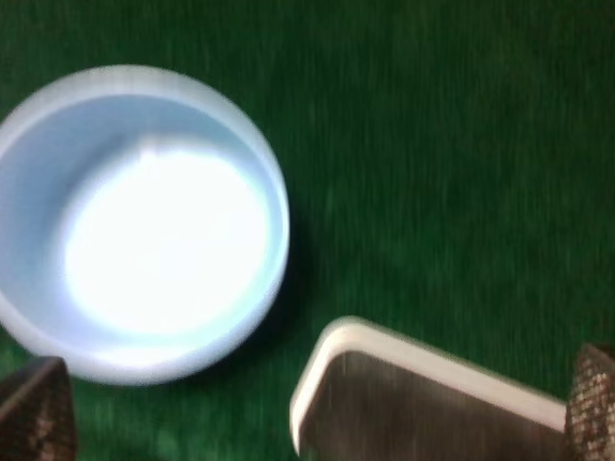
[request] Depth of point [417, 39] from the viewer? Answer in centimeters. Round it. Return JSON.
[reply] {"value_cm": 30}
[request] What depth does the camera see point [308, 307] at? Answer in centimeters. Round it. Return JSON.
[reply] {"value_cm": 30}
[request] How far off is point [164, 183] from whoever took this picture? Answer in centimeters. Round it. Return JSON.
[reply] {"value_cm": 29}
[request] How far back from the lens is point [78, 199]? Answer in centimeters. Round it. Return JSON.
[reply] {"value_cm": 29}
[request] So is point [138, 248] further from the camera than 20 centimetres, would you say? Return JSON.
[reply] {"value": true}
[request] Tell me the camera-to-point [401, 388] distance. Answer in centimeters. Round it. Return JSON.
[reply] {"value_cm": 27}
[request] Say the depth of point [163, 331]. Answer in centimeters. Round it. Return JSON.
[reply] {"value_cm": 29}
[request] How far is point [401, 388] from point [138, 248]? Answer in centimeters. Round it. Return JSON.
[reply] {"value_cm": 13}
